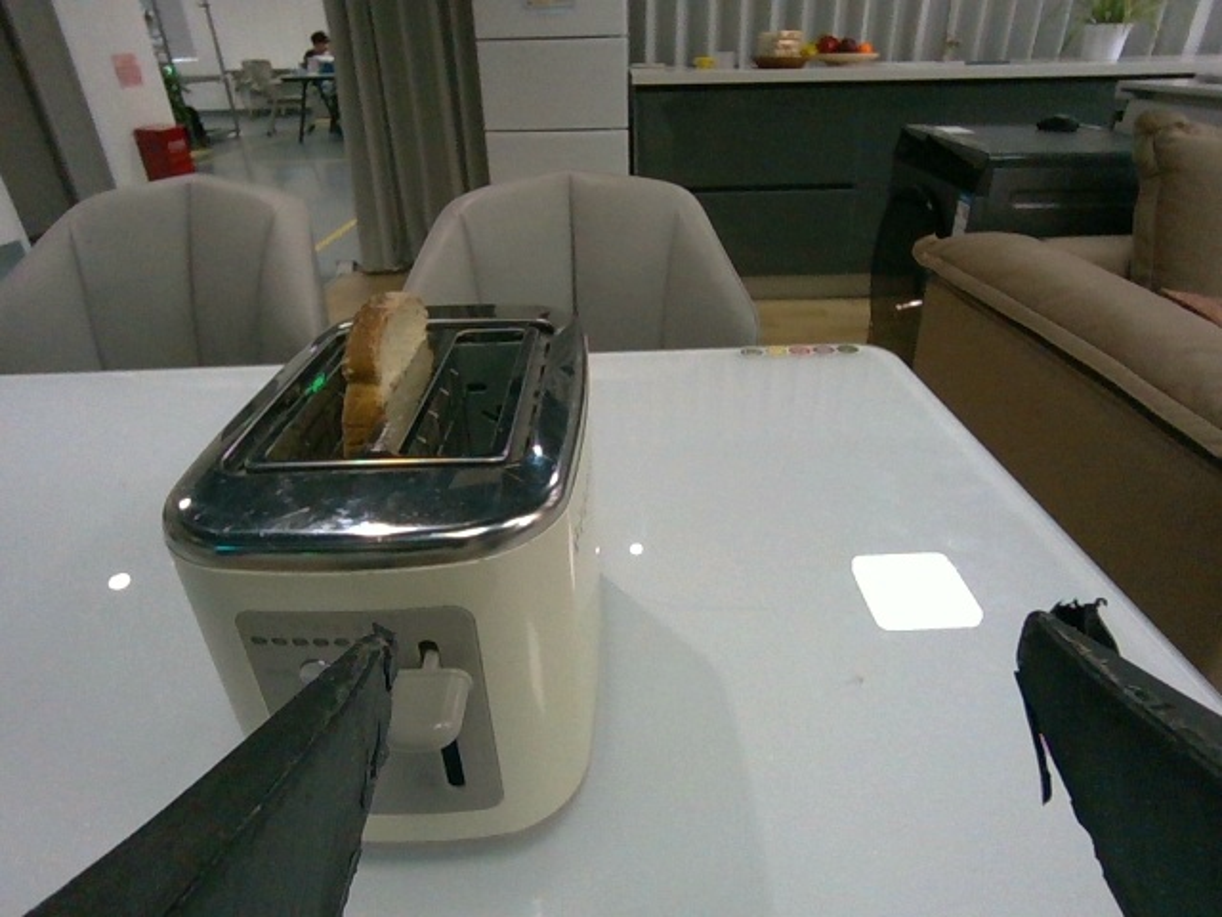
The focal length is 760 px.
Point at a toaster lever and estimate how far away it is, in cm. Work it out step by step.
Pixel: (438, 698)
Opposite edges: (425, 753), (437, 651)
Size in the image = sqrt((437 - 425)^2 + (753 - 651)^2) = 103 px
True size ≈ 3.5 cm
Distance = focal length * true size / size in the image = 760 * 3.5 / 103 = 25.8 cm
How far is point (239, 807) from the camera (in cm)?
6.9
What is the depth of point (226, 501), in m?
0.266
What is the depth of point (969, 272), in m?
1.498
